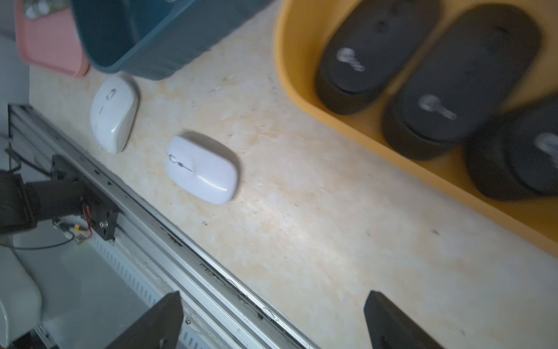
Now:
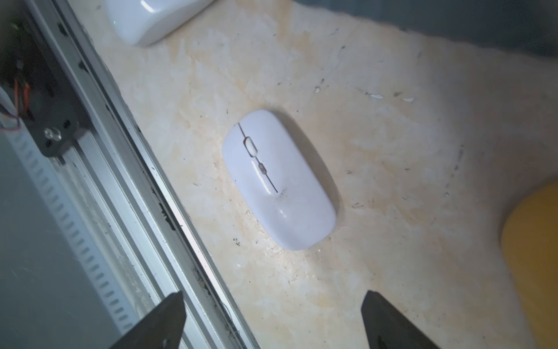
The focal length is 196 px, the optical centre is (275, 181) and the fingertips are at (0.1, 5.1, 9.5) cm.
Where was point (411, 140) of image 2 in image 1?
[245, 93]
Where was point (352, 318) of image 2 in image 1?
[288, 225]
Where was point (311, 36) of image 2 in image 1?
[178, 87]
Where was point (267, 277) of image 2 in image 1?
[231, 234]
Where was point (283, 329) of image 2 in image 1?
[259, 266]
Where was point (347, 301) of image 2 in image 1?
[278, 215]
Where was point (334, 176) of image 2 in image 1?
[225, 143]
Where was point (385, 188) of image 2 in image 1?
[250, 128]
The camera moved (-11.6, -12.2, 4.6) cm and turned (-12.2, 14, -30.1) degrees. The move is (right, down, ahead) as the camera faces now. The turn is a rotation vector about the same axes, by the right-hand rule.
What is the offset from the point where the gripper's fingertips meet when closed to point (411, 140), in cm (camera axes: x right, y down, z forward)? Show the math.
Same point in image 1: (245, 93)
Lens distortion: small
With the camera's turn undone = (245, 93) rotated by (12.2, -14, 30.1) degrees = (259, 16)
Parallax in x = 259 - 411 = -152 px
Pixels from centre = 259 - 275 = -16 px
Depth = (focal length · move right - pixels from centre · move ahead) / parallax = (196 · (-11.6) - (-16) · 4.6) / (-152) = (-2273.6 - (-73.6)) / (-152) = -2200 / (-152) = 14.5 cm
Right of the camera = (x - centre x) · depth / focal length = (411 - 275) · 14.5 / 196 = 10.1 cm
Down from the camera = (y - centre y) · depth / focal length = (140 - 181) · 14.5 / 196 = -3.0 cm
Offset = (right, down, depth) - fingertips = (10.1, -3.0, 14.5) - (0.1, 5.1, 9.5) = (10.0, -8.1, 5.0) cm
If I closed now, would that point be between the fingertips? no
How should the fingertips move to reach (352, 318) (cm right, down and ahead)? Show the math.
Same point in image 1: (288, 225)
Lens distortion: small
With the camera's turn undone = (288, 225) rotated by (12.2, -14, 30.1) degrees = (229, 173)
Parallax in y = 173 - 318 = -145 px
Pixels from centre = 173 - 181 = -8 px
Depth = (focal length · move down - pixels from centre · move ahead) / parallax = (196 · (-12.2) - (-8) · 4.6) / (-145) = (-2391.2 - (-36.8)) / (-145) = -2354.4 / (-145) = 16.2 cm
Right of the camera ≈ 6.4 cm
Down from the camera ≈ 10.5 cm
Offset = (right, down, depth) - fingertips = (6.4, 10.5, 16.2) - (0.1, 5.1, 9.5) = (6.3, 5.4, 6.7) cm
If I closed now, would that point be between the fingertips? no
